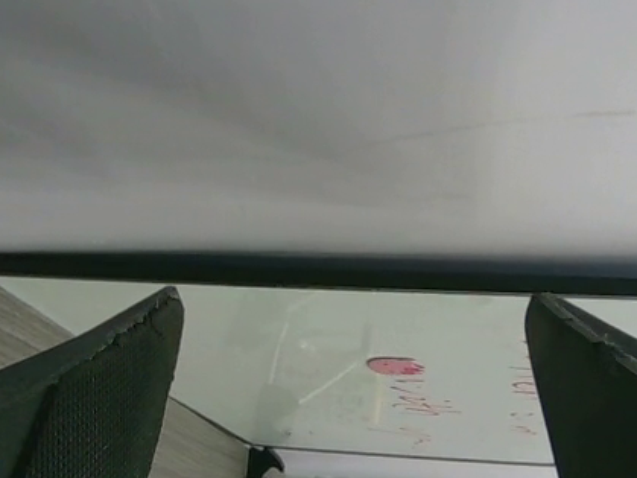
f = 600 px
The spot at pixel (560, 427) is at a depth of 13.0cm.
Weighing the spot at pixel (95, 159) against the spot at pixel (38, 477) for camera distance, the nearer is the spot at pixel (38, 477).
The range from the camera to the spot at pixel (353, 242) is 17.7cm.
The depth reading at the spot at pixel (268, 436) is 51.5cm.
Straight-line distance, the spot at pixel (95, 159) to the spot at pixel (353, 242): 7.3cm.
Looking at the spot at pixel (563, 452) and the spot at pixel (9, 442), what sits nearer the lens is the spot at pixel (9, 442).
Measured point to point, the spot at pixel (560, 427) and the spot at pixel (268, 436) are 41.6cm apart.
